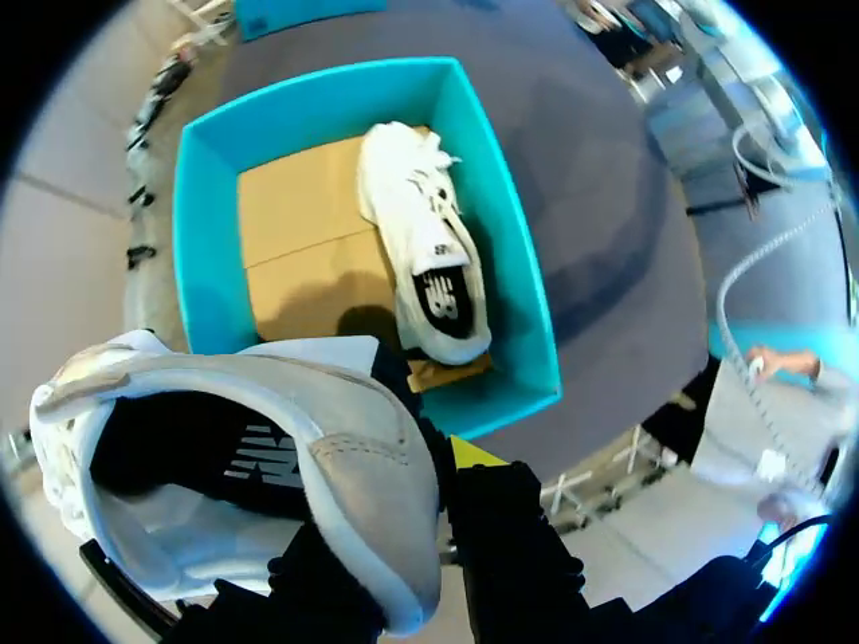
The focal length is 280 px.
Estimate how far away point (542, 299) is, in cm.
22.6
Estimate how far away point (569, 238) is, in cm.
38.4
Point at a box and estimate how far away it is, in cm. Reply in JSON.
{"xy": [320, 108], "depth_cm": 23.1}
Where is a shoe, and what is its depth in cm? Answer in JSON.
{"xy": [407, 195], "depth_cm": 25.2}
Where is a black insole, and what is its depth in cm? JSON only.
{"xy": [443, 291], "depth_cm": 30.4}
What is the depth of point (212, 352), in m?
0.198
